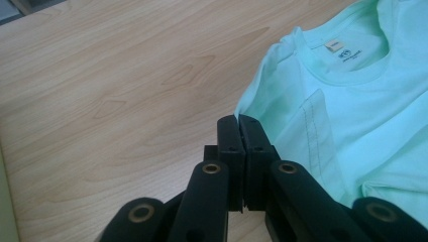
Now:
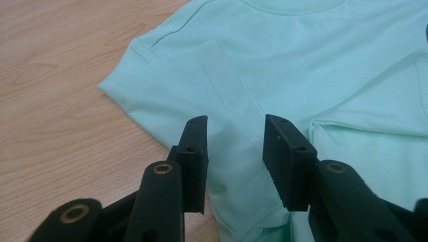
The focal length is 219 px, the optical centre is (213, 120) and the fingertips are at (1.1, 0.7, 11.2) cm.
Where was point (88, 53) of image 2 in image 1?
[149, 91]
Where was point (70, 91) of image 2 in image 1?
[140, 123]
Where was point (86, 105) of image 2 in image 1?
[156, 134]
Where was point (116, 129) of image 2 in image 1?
[183, 153]
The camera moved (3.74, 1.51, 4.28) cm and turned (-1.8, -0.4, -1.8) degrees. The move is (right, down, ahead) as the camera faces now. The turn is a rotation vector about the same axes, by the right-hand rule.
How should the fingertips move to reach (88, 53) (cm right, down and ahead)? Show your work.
In image 1: (149, 91)
Lens distortion: small
Corrected for the turn = (149, 91) rotated by (1.8, 0.4, 1.8) degrees = (151, 82)
Disparity in x = 151 - 88 = 63 px
Pixels from centre = 151 - 213 = -62 px
Depth = (focal length * move right - pixels from centre * move ahead) / disparity = (219 * 3.74 - (-62) * 4.28) / 63 = (819.06 - (-265.36)) / 63 = 1084.42 / 63 = 17.2 cm
Right of the camera = (x - centre x) * depth / focal length = (88 - 213) * 17.2 / 219 = -9.8 cm
Down from the camera = (y - centre y) * depth / focal length = (53 - 120) * 17.2 / 219 = -5.3 cm
Offset = (right, down, depth) - fingertips = (-9.8, -5.3, 17.2) - (1.1, 0.7, 11.2) = (-10.9, -6.0, 6.0) cm
If I closed now, would that point be between the fingertips? no
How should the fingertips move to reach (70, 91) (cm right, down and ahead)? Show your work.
In image 1: (140, 123)
Lens distortion: small
Corrected for the turn = (140, 123) rotated by (1.8, 0.4, 1.8) degrees = (142, 114)
Disparity in x = 142 - 70 = 72 px
Pixels from centre = 142 - 213 = -71 px
Depth = (focal length * move right - pixels from centre * move ahead) / disparity = (219 * 3.74 - (-71) * 4.28) / 72 = (819.06 - (-303.88)) / 72 = 1122.94 / 72 = 15.6 cm
Right of the camera = (x - centre x) * depth / focal length = (70 - 213) * 15.6 / 219 = -10.2 cm
Down from the camera = (y - centre y) * depth / focal length = (91 - 120) * 15.6 / 219 = -2.1 cm
Offset = (right, down, depth) - fingertips = (-10.2, -2.1, 15.6) - (1.1, 0.7, 11.2) = (-11.3, -2.8, 4.4) cm
If I closed now, would that point be between the fingertips? no
